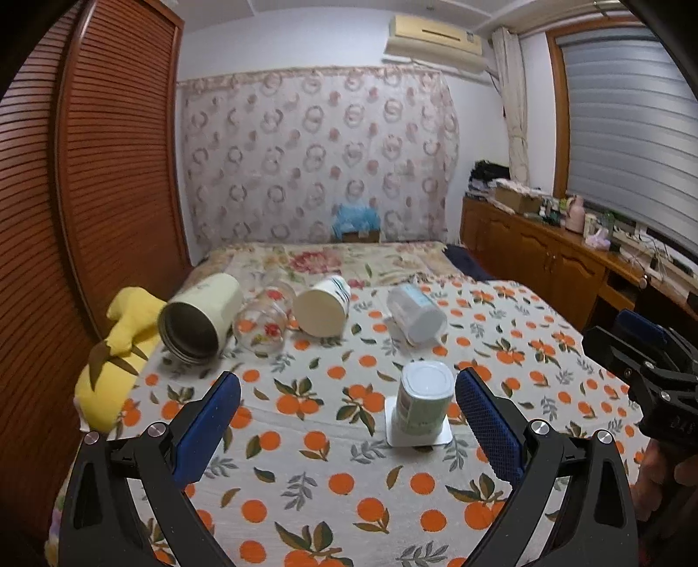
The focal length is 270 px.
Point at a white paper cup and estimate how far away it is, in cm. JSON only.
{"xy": [323, 309], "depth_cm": 34.0}
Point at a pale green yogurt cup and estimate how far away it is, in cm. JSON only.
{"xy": [425, 401], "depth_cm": 19.1}
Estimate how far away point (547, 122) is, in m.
1.29
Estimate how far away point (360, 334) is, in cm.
36.4
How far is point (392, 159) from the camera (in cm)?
195.9
